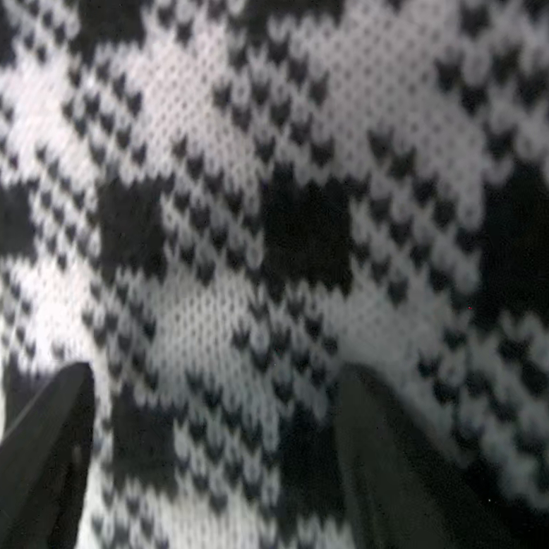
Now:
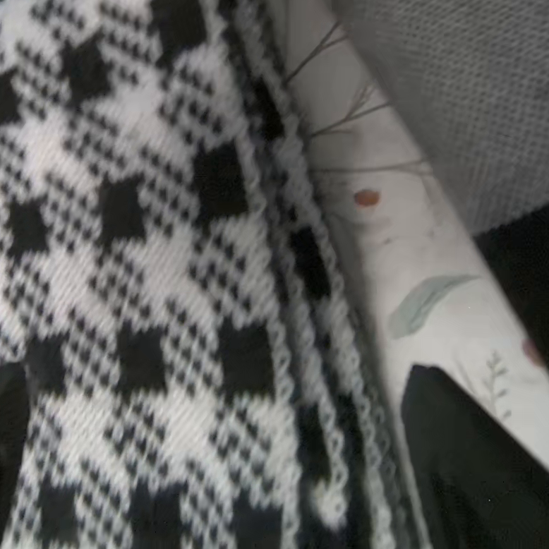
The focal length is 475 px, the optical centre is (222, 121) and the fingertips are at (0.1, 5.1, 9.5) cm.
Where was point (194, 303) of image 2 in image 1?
[436, 139]
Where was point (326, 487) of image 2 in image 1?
out of view
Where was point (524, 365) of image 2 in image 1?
out of view
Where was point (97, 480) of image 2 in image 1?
[216, 406]
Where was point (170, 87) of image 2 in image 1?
out of view
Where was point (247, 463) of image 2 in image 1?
[504, 426]
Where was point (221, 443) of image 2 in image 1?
[444, 379]
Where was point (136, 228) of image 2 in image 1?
out of view
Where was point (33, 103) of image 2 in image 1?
out of view
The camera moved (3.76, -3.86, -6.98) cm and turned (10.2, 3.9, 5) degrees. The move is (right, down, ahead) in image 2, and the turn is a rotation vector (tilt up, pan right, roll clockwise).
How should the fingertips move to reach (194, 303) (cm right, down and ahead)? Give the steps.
Match in image 1: (436, 139)
Lens distortion: small
With the camera's turn undone = (436, 139) rotated by (-10.2, -3.9, -5) degrees = (406, 206)
Disparity in x = 406 - 194 = 212 px
Pixels from centre = 406 - 222 = 184 px
Depth = (focal length * move right - pixels from centre * move ahead) / disparity = (475 * 3.76 - 184 * (-6.98)) / 212 = (1786 - (-1284.32)) / 212 = 3070.32 / 212 = 14.5 cm
Right of the camera: about -0.9 cm
Down from the camera: about 5.2 cm
Offset = (right, down, depth) - fingertips = (-0.9, 5.2, 14.5) - (0.1, 5.1, 9.5) = (-1.0, 0.1, 5.0) cm
Between the fingers? no
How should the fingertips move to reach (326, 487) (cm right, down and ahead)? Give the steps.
Match in image 1: out of view, so can't triangulate
Depth by eye: about 13.2 cm
Right of the camera: about 2.9 cm
Down from the camera: about 9.5 cm
Offset = (right, down, depth) - fingertips = (2.9, 9.5, 13.2) - (0.1, 5.1, 9.5) = (2.8, 4.4, 3.7) cm
Between the fingers? no
